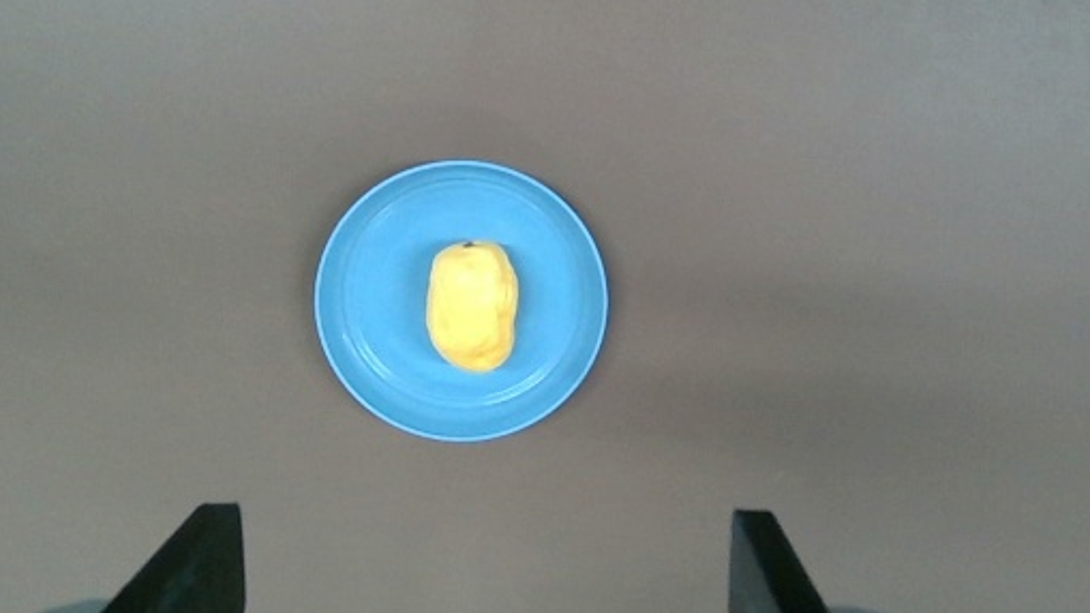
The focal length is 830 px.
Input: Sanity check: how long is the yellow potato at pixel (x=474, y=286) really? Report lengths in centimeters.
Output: around 8.6 centimeters
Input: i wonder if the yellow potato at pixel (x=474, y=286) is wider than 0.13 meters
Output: no
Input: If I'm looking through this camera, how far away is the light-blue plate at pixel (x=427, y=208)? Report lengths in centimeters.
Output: around 56.9 centimeters
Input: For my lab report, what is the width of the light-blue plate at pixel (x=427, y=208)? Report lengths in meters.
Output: around 0.200 meters
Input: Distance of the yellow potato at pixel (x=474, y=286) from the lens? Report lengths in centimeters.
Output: around 53.5 centimeters
